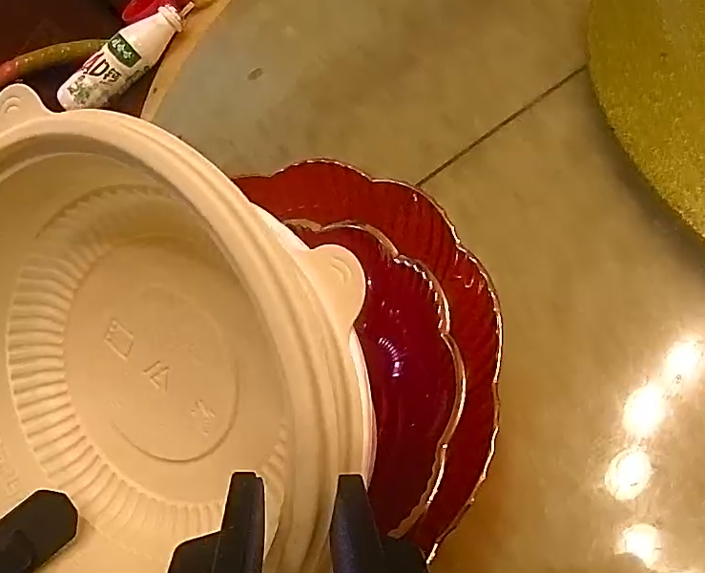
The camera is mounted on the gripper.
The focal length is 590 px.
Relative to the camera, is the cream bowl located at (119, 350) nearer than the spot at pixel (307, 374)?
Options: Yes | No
No

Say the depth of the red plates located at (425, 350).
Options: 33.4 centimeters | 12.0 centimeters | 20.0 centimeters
20.0 centimeters

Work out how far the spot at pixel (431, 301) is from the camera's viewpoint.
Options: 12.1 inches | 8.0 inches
8.0 inches

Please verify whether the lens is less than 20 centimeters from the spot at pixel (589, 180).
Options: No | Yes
No

